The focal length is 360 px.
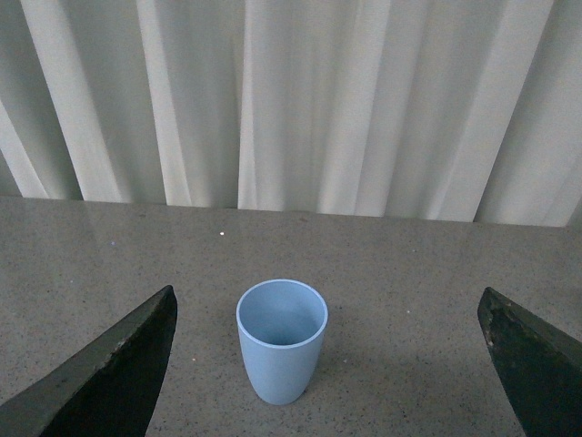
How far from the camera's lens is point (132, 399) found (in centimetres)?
7.7

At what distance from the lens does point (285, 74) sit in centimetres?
53.2

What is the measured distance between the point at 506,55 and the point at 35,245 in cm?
74.5

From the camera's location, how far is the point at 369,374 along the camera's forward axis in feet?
1.260

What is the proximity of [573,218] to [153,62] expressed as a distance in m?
0.748

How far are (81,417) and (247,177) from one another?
1.893ft

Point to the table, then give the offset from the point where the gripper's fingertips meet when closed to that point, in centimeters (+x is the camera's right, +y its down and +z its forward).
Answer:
[427,273], offset (19.2, 5.1, 42.9)

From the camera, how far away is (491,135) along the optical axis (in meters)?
0.557

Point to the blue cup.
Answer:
(280, 342)

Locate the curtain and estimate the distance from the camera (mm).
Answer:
(301, 99), 572 mm

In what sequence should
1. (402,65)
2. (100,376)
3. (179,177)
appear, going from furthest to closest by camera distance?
(179,177)
(402,65)
(100,376)

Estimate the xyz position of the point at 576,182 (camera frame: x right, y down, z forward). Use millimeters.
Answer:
(482, -70, 604)

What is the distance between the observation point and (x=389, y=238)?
607mm

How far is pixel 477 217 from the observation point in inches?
26.65

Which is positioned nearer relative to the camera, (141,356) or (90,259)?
(141,356)

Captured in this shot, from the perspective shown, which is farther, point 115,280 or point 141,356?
point 115,280

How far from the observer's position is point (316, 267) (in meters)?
0.535

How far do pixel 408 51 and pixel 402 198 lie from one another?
0.256 m

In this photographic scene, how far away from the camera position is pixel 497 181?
24.90 inches

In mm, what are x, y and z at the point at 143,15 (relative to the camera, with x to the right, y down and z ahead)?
(-195, -277, 476)
